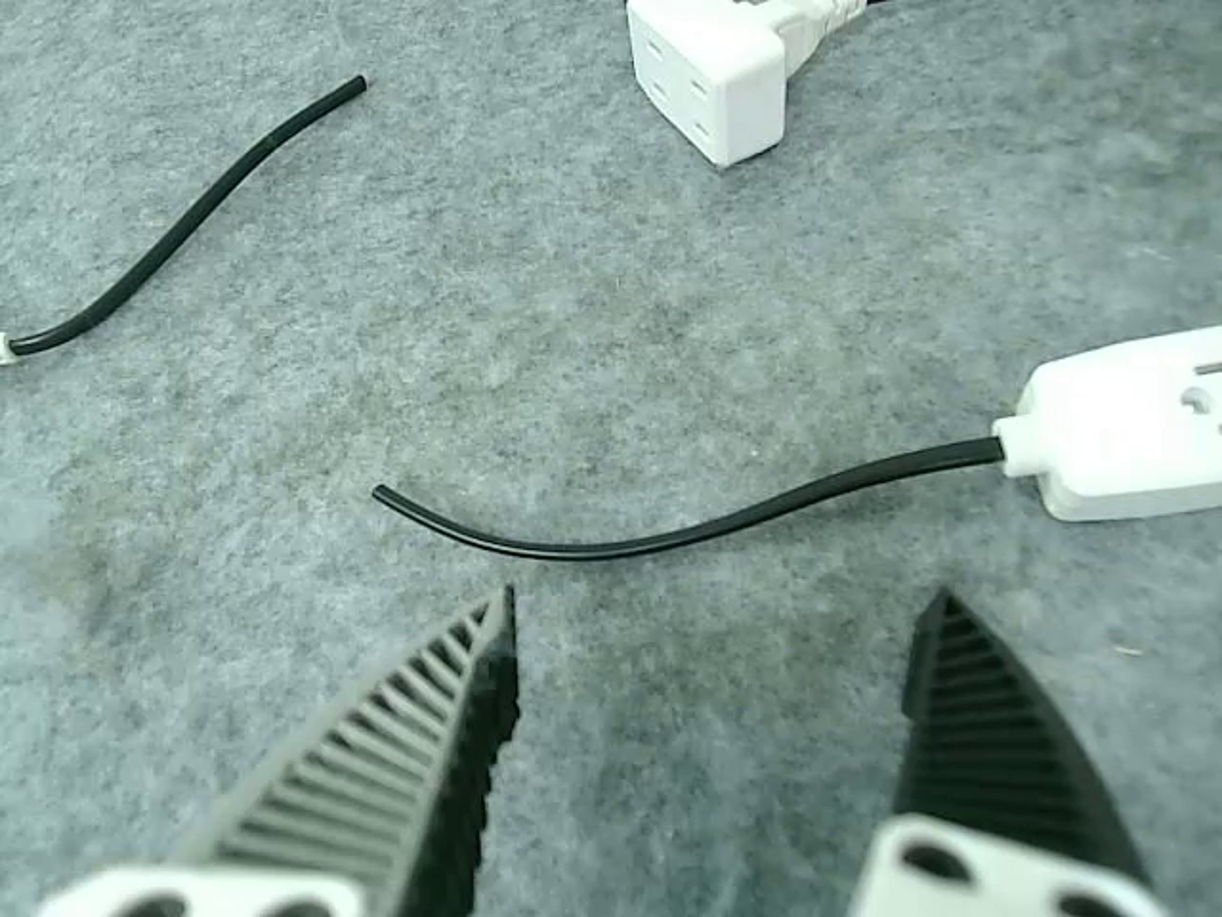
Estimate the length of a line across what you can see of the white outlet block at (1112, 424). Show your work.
Actual size ≈ 3.1 cm
Endpoints: (1103, 349), (1124, 518)
Size in the image = √((1124 − 1103)² + (518 − 349)²) = 170 px
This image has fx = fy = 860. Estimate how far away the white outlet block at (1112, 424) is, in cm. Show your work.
Distance from the camera = focal length × actual size ÷ size in the image = 860 × 3.1 ÷ 170 = 15.7 cm
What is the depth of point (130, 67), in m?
0.291
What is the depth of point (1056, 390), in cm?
15.8
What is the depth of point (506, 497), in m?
0.189
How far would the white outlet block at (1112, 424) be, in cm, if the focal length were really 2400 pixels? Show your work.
Distance from the camera = focal length × actual size ÷ size in the image = 2400 × 3.1 ÷ 170 = 43.8 cm
